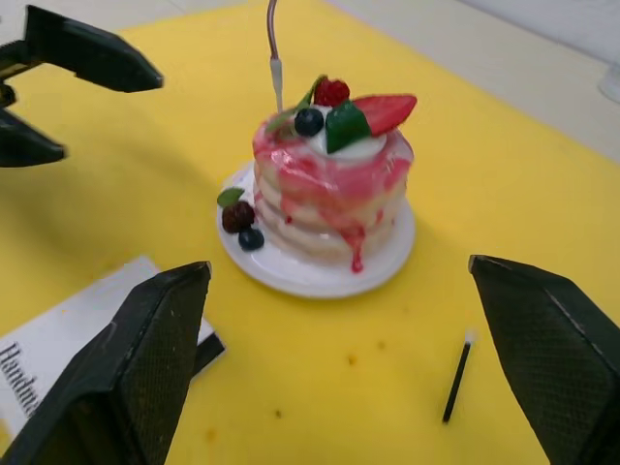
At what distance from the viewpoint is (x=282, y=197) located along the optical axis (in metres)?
0.185

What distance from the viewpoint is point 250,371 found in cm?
17.8

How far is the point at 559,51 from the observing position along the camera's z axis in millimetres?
527

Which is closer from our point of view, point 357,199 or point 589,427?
point 589,427

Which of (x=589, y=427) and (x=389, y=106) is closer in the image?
(x=589, y=427)

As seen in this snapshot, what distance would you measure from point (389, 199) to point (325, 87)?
0.064 metres

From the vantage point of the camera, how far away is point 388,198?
0.184m

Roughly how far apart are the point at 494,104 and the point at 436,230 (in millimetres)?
201

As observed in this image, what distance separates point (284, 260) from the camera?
0.203m

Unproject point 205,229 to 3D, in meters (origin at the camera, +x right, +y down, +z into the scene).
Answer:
(-0.063, -0.002, 0.233)

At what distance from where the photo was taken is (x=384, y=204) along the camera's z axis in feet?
0.607

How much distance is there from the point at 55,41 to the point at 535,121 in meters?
0.385

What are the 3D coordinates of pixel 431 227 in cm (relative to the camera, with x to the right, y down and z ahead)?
(8.2, -0.3, 25.2)

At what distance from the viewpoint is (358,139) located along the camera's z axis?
6.94 inches

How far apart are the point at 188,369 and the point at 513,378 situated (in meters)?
0.072

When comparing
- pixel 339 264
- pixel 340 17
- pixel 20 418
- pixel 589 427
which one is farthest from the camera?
pixel 340 17

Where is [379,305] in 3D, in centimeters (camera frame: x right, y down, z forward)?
(3.9, 4.1, 20.9)

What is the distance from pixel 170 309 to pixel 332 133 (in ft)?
0.397

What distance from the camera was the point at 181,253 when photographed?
0.719ft

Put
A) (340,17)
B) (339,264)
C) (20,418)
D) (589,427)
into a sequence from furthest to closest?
(340,17) > (339,264) > (20,418) > (589,427)

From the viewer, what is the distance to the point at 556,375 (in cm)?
6.8

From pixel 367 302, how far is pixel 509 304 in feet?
0.421
